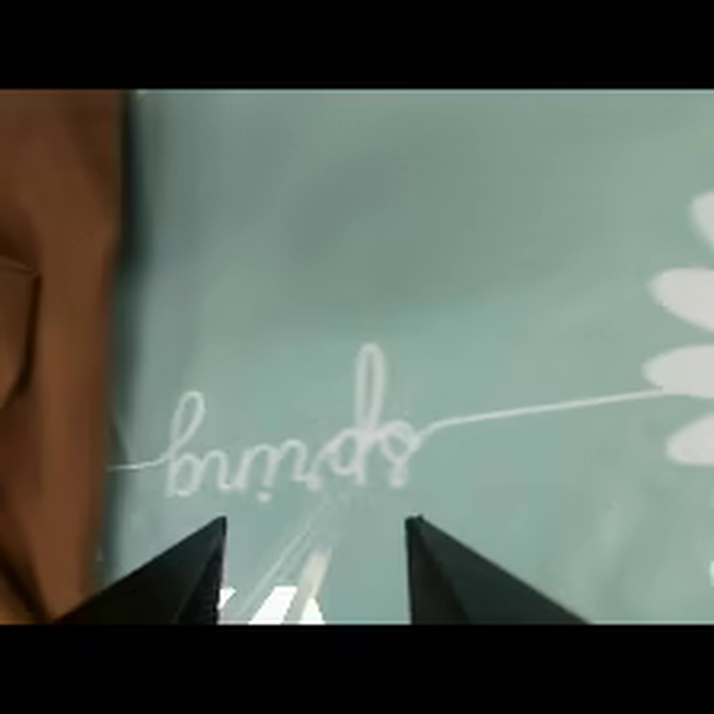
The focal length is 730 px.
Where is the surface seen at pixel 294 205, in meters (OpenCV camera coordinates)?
(-0.004, -0.057, 0.216)

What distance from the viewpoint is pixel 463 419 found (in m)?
0.216

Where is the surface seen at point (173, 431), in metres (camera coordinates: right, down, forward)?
(-0.049, 0.013, 0.262)

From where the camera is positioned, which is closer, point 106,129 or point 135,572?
point 135,572

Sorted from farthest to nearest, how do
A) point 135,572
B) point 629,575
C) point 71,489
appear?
1. point 71,489
2. point 629,575
3. point 135,572

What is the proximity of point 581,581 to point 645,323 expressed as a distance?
0.079 meters

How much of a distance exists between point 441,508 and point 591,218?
97 mm

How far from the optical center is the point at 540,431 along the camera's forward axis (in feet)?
0.682

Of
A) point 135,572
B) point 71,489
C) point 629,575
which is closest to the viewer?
point 135,572

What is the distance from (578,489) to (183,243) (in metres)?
0.141

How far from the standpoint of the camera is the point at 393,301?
0.214 m

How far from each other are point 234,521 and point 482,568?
0.126 metres

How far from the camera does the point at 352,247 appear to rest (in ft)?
0.703

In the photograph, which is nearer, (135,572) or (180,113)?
(135,572)

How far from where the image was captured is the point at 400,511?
0.236m

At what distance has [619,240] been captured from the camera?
183 mm

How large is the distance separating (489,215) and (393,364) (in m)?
0.052

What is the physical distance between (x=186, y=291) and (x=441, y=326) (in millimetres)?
85

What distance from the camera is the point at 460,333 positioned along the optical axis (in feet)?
0.684

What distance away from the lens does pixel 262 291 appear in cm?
23.1

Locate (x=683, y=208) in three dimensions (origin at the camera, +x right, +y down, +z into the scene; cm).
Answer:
(9.0, -4.5, 17.6)

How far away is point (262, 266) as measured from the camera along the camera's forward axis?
228 millimetres

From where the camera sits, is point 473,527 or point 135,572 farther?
point 473,527
